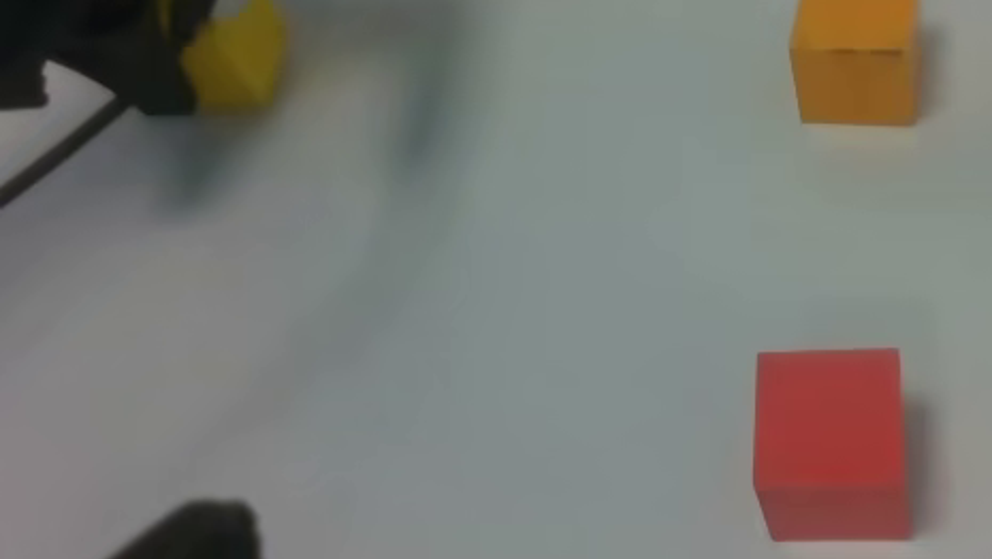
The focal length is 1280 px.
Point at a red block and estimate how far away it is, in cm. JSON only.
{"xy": [833, 442], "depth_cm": 34.9}
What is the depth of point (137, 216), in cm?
50.4
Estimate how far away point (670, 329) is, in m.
0.426
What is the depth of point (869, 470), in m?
0.342
